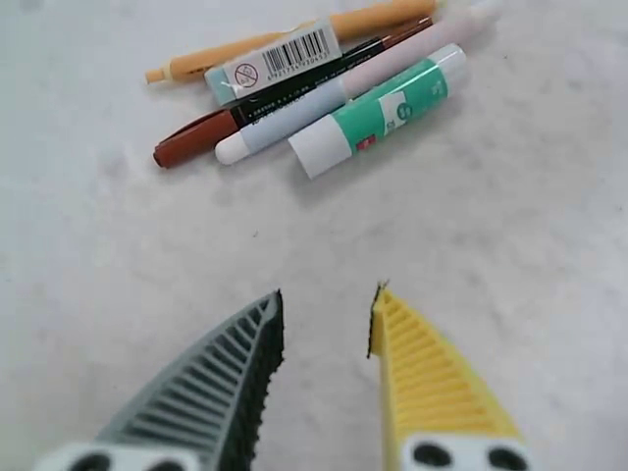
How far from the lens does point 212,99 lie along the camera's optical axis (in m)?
0.223

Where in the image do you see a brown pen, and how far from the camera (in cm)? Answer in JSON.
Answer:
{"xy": [197, 140], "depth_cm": 20.9}

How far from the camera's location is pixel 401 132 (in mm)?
204

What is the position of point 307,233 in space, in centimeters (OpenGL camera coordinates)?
(-0.3, 0.2, -19.9)

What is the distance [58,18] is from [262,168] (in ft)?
0.508

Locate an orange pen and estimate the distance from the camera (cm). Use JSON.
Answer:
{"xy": [368, 20], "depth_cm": 21.4}

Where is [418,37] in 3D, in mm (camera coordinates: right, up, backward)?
(50, 95, -211)

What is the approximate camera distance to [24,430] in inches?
7.73

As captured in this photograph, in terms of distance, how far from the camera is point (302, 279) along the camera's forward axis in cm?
19.4

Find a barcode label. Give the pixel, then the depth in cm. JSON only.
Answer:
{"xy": [280, 58], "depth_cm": 20.7}

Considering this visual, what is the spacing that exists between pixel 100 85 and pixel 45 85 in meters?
0.033

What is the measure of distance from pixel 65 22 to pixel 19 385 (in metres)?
0.193

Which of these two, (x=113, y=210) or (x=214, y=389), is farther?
(x=113, y=210)

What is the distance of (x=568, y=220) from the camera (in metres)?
0.185

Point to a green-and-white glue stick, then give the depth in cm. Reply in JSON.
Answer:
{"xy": [383, 109], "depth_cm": 19.1}

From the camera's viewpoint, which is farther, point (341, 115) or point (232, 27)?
point (232, 27)

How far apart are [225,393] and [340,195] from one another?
4.92 inches

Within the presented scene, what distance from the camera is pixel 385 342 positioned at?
0.114 metres

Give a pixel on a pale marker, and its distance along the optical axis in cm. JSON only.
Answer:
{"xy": [343, 93], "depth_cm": 20.9}

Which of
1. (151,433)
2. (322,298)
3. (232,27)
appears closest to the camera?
(151,433)

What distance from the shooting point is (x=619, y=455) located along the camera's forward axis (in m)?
0.162

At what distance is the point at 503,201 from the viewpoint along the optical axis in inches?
7.49
